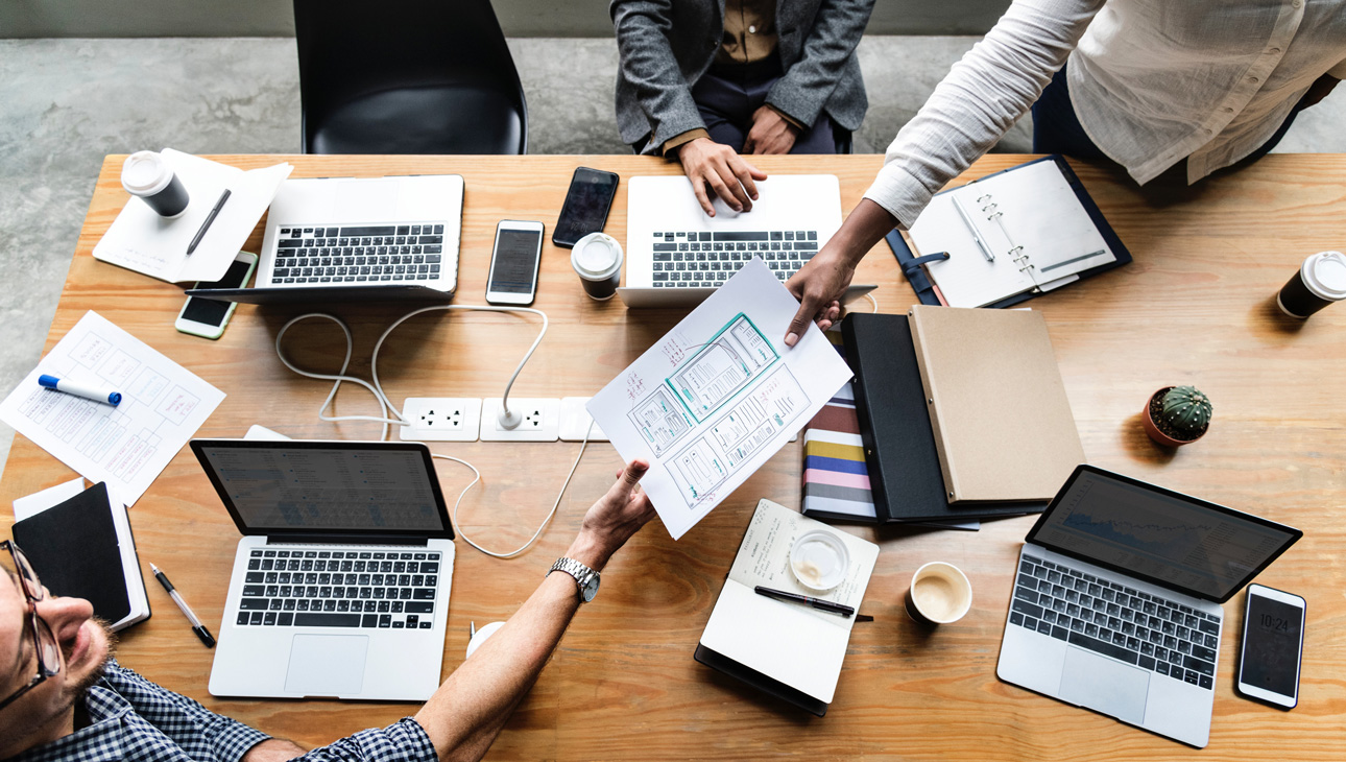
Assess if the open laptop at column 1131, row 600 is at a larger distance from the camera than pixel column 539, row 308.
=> Nope
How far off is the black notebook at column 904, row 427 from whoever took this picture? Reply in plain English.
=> Depth: 108.8cm.
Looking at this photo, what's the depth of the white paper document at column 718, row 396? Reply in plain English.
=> 105.6cm or so.
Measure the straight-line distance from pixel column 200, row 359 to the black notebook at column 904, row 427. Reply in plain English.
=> About 98.3cm apart.
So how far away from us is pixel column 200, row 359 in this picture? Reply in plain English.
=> 118.4cm.
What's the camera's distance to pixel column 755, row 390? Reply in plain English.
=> Roughly 105.3cm from the viewpoint.
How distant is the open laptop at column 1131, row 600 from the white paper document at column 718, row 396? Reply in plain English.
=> Around 57.4cm, point to point.
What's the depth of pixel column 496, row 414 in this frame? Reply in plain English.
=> 114.7cm.
